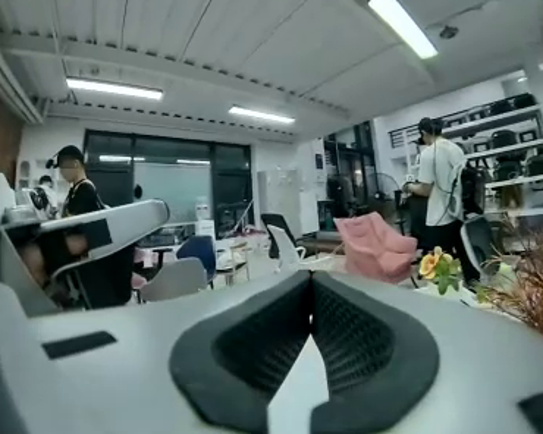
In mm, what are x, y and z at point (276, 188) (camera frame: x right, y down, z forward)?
(105, -627, 4902)

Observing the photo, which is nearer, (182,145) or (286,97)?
(286,97)

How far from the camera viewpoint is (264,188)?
192.08 inches

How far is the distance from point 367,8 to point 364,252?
2229 millimetres

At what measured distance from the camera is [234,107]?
9.924 feet

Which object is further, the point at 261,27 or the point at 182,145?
the point at 182,145

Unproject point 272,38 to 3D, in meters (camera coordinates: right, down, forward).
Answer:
(-0.068, -1.919, 1.937)

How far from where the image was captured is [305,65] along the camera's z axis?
2.436 meters

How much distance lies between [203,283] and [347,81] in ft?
10.589

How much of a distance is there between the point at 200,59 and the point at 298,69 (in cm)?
130.9

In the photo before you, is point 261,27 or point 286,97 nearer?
point 261,27

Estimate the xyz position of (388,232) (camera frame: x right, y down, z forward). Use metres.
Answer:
(1.274, 0.213, 2.266)

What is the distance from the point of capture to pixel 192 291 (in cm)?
153.7

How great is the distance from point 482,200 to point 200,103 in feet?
13.493

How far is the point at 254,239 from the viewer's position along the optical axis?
15.100 ft

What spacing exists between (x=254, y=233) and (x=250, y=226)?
19.03 inches

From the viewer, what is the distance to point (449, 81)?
90.29 inches

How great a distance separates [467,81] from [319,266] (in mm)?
3458

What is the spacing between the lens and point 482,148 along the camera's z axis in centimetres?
208.9

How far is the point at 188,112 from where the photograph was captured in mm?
3824

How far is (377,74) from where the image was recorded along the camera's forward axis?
8.351 ft

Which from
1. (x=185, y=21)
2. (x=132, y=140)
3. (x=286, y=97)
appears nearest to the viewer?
(x=185, y=21)

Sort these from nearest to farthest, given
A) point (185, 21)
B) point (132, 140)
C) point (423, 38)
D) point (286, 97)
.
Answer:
point (423, 38) < point (185, 21) < point (286, 97) < point (132, 140)
